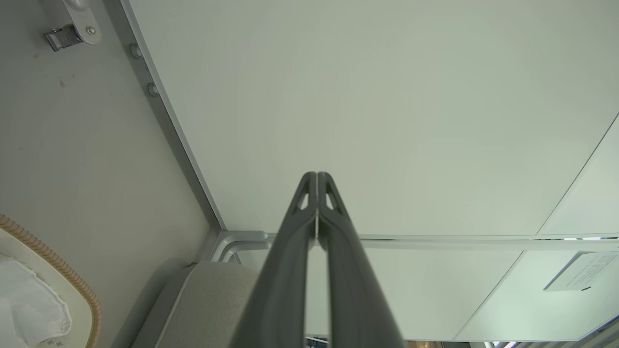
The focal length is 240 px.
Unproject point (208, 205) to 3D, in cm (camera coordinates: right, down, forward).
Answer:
(-39.2, 15.2, 90.5)

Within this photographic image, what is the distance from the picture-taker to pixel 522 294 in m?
0.93

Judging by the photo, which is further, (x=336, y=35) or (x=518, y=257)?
(x=518, y=257)

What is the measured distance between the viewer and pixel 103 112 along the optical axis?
0.50 metres

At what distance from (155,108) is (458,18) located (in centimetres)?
75.4

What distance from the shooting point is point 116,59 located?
1.717 feet

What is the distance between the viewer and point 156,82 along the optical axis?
22.28 inches

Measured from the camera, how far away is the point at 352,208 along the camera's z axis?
0.76 metres

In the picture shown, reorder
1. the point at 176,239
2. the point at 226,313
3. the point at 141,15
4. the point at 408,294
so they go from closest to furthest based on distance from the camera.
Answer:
the point at 141,15, the point at 226,313, the point at 176,239, the point at 408,294

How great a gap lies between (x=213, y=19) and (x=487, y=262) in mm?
1139

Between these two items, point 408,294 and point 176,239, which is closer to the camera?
point 176,239

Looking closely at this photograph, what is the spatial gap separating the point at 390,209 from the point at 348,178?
0.18 metres

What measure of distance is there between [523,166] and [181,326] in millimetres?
940

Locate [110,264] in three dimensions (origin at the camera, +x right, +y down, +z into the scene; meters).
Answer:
(-0.446, 0.221, 0.504)

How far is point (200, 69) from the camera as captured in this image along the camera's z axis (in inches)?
21.23

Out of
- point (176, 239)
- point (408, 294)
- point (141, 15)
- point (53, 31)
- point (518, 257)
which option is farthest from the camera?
point (408, 294)

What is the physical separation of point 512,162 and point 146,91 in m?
0.98

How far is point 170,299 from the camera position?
59.5 centimetres

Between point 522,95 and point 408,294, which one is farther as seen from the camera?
point 408,294

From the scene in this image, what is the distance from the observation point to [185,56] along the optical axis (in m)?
0.53

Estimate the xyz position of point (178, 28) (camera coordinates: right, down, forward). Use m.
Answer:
(-0.281, -0.293, 0.491)

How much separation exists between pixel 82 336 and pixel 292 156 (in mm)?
530

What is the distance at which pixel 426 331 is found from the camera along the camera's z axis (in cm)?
119.5
